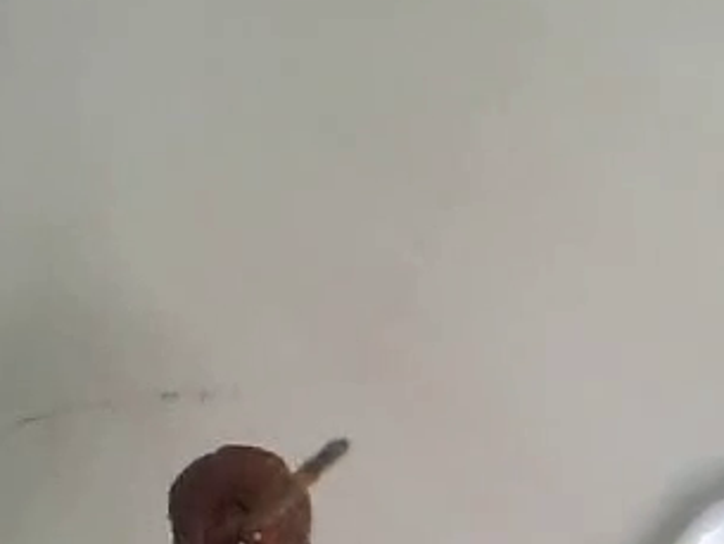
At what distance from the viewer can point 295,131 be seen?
57.2cm

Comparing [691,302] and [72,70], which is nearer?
[691,302]

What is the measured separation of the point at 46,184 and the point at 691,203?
443 mm

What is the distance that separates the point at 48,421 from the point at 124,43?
0.251 m

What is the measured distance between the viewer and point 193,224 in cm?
59.7

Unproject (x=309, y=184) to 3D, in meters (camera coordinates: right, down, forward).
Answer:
(-0.024, -0.041, 0.546)

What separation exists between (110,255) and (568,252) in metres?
0.297

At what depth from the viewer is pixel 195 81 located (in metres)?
0.656

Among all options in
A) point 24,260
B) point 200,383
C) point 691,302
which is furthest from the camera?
point 24,260

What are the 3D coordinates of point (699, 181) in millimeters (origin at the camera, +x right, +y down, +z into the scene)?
(115, -31, 404)

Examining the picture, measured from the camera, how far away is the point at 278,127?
22.96 inches

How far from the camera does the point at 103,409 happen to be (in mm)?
579

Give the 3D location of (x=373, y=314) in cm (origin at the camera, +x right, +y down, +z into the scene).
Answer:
(0.5, 1.8, 48.1)

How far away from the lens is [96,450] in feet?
1.866

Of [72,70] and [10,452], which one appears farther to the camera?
[72,70]

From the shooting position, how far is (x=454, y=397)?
0.433 m

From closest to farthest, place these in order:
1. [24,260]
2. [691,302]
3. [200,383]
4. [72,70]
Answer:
[691,302] → [200,383] → [24,260] → [72,70]

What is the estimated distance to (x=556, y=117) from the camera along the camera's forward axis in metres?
0.461

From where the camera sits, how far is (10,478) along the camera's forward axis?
0.608m

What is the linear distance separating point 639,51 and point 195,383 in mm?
244

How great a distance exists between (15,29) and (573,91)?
52.1 cm

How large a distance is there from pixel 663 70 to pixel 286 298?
18.8cm

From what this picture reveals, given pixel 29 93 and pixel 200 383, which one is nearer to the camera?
pixel 200 383
